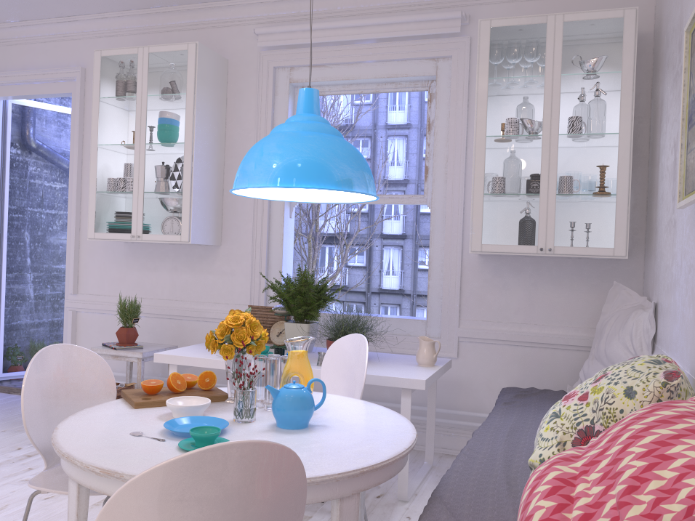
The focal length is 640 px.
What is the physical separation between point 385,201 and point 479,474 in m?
2.46

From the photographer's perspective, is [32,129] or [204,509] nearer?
[204,509]

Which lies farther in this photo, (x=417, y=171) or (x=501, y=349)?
(x=417, y=171)

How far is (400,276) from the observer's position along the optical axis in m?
7.57

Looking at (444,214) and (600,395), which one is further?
(444,214)

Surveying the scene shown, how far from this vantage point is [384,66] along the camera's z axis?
4.22 metres

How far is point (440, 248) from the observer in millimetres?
4090

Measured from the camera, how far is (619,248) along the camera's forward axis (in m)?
3.35

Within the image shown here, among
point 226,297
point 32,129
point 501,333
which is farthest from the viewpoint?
point 32,129

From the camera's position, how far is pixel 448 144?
4042 millimetres

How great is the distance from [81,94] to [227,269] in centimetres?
181

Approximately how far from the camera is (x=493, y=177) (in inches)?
140

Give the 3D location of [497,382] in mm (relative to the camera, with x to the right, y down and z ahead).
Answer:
(918, 747, 3931)

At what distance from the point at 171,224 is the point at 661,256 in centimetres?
290

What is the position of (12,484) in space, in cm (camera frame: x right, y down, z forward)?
(-165, 111, 319)

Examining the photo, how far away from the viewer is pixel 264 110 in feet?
14.6

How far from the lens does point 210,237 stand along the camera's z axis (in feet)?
14.5

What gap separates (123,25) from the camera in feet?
15.8

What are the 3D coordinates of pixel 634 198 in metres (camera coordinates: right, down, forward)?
(1.65, -0.36, 3.69)

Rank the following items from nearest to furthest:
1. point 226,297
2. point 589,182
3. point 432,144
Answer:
1. point 589,182
2. point 432,144
3. point 226,297

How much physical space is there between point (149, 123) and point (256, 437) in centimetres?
295

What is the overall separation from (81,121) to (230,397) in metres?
3.39

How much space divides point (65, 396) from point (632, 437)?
6.05 feet
